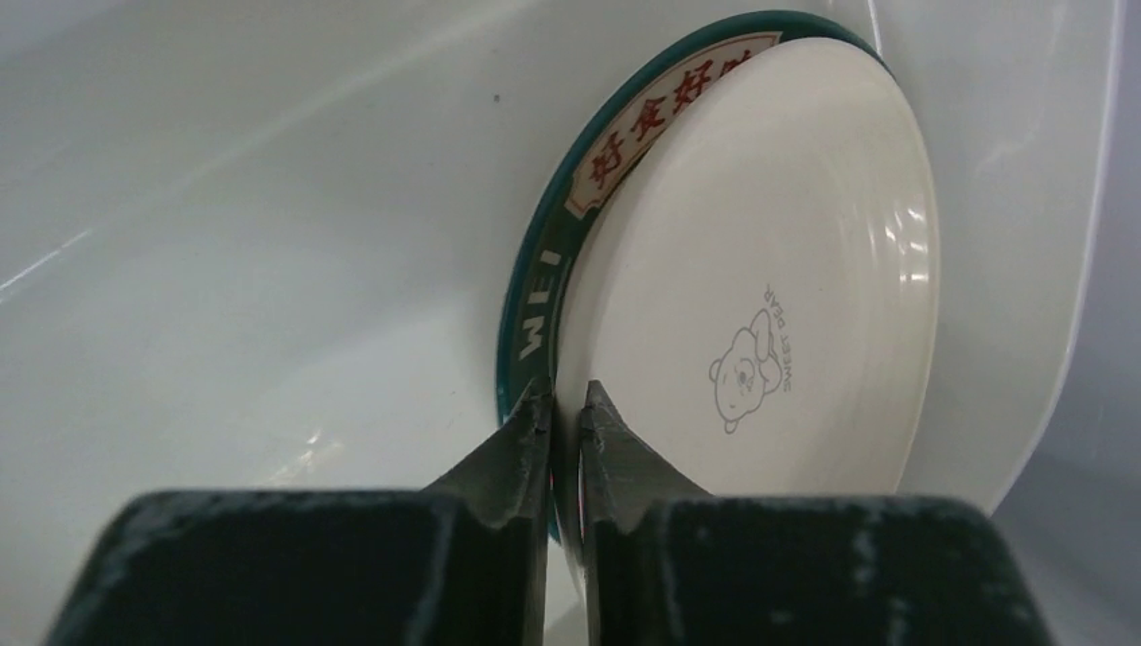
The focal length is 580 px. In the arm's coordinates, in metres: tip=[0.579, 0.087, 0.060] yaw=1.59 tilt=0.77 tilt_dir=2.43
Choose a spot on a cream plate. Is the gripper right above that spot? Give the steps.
Cream plate: at (754, 290)
Going straight down, the gripper lands at: (530, 371)
Error right in the picture ≈ 0.073 m
Error up in the picture ≈ 0.017 m
Picture right, in the arm's axes = (cos(yaw), sin(yaw)) = (cos(1.59), sin(1.59)) = (-0.019, 1.000)
Picture up, in the arm's axes = (-sin(yaw), cos(yaw)) = (-1.000, -0.019)
Move = error right × picture right + error up × picture up = 0.073 × (-0.019, 1.000) + 0.017 × (-1.000, -0.019) = (-0.018, 0.073) m
Goal = tip + move = (0.579, 0.087) + (-0.018, 0.073) = (0.561, 0.160) m
Distance to move = √((-0.018)² + 0.073²) = 0.075 m
Lined up (within 0.02 m)? 0.075 ≥ 0.02, so no
